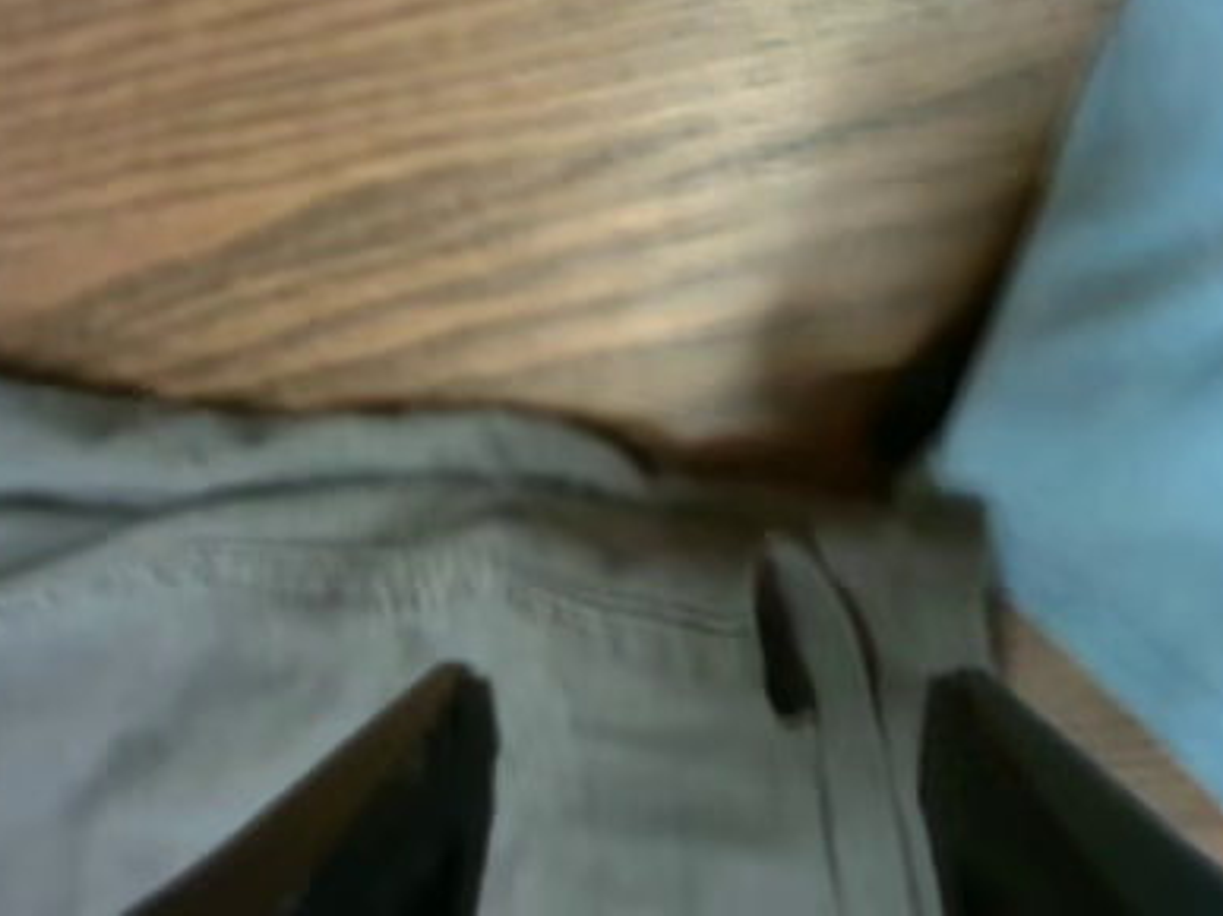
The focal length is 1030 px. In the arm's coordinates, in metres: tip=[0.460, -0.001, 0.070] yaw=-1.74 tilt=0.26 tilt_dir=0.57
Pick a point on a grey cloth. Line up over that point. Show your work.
Grey cloth: at (71, 601)
Going straight down, the gripper lands at: (788, 451)
Gap right in the picture ≈ -0.135 m
Gap up in the picture ≈ -0.038 m
Picture right, in the arm's axes = (cos(yaw), sin(yaw)) = (cos(-1.74), sin(-1.74)) = (-0.168, -0.986)
Picture up, in the arm's axes = (-sin(yaw), cos(yaw)) = (0.986, -0.168)
Move = gap right × picture right + gap up × picture up = -0.135 × (-0.168, -0.986) + (-0.038) × (0.986, -0.168) = (-0.015, 0.139) m
New position = tip + move = (0.460, -0.001) + (-0.015, 0.139) = (0.445, 0.138) m
Length of the move = √((-0.015)² + 0.139²) = 0.140 m
Lined up already (within 0.02 m)? 0.140 ≥ 0.02, so no
